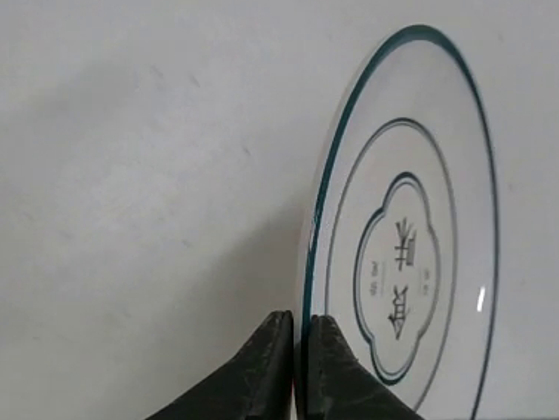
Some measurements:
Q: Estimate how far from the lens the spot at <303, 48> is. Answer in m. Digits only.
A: 0.321
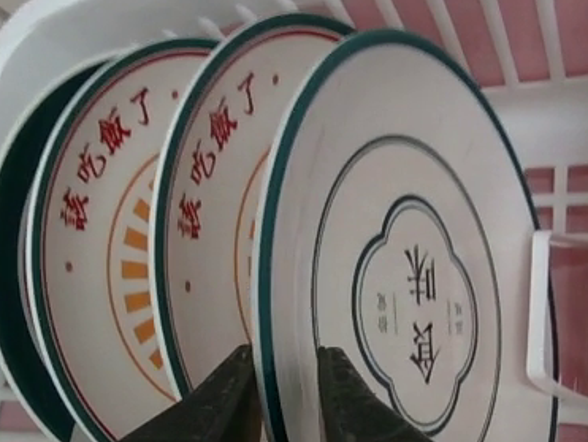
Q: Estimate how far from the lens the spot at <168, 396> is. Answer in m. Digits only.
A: 0.224
